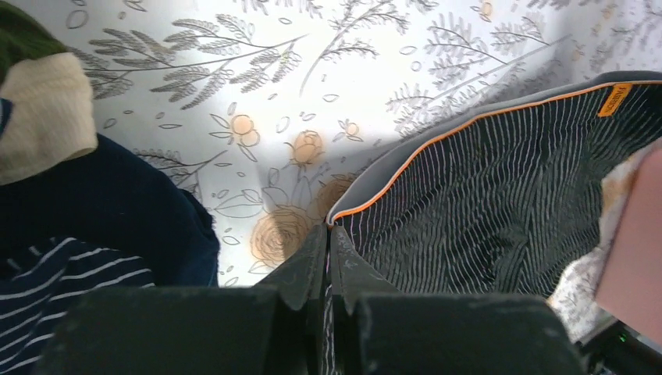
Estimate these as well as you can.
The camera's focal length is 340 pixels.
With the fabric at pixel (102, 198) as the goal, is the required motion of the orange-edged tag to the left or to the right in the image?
left
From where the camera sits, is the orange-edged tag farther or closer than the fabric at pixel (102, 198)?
farther
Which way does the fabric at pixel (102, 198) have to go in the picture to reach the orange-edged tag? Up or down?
up
